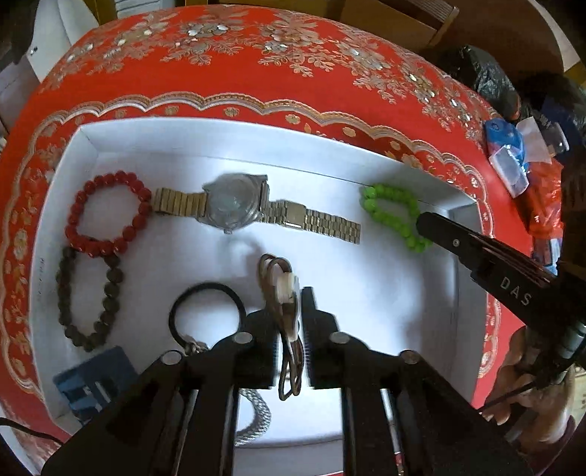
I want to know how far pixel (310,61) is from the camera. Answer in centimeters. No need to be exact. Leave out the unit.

19

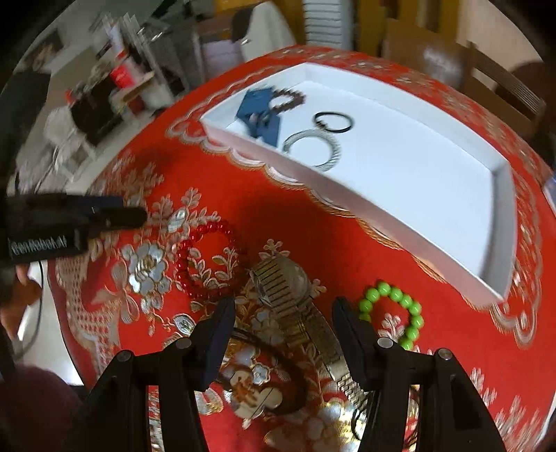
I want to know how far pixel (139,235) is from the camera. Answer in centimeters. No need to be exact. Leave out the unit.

18

